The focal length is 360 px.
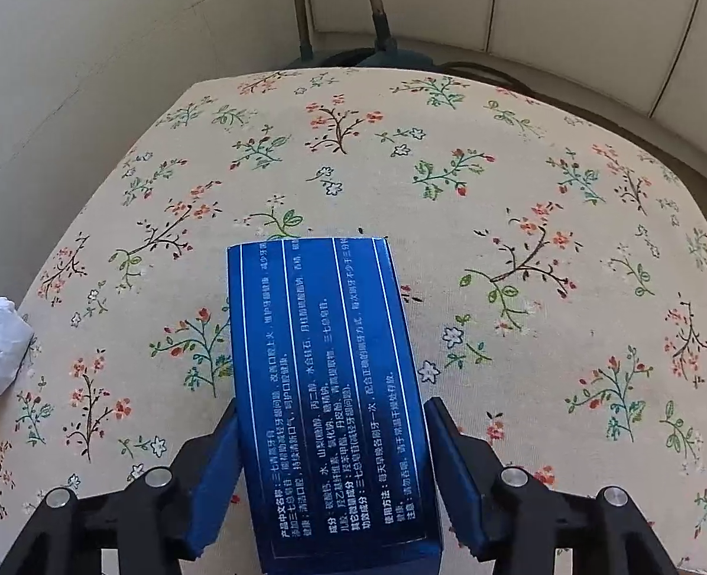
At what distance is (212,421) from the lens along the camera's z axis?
5.69 inches

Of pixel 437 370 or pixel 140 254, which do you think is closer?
pixel 437 370

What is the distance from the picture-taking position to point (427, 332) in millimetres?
155

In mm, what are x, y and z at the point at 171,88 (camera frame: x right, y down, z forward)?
(-253, -290, 418)

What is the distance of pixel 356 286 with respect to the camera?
0.114 metres

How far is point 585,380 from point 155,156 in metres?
0.312

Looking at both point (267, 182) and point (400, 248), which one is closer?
point (400, 248)

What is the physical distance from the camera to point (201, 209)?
7.91 inches

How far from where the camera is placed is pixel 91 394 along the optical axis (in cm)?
15.2

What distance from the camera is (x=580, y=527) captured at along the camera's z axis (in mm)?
55

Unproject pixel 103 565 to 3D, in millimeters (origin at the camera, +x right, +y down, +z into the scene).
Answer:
(-123, 135, 108)

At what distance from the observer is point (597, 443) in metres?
0.128

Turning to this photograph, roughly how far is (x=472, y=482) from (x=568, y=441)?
93mm

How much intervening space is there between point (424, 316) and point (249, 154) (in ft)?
0.495

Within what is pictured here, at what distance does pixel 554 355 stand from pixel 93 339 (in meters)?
0.240

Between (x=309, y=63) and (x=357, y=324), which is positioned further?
(x=309, y=63)

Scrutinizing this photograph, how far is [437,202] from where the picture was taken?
18.3 centimetres

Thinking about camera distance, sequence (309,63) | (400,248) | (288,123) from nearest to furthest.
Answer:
1. (400,248)
2. (288,123)
3. (309,63)

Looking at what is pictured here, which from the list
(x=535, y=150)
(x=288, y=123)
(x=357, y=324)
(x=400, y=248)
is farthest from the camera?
(x=288, y=123)

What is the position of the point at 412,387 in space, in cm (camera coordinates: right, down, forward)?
(1.7, 2.9, 10.2)

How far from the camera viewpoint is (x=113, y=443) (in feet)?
0.458

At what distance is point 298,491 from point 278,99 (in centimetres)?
25.3

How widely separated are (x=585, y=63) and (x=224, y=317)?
82.3 centimetres
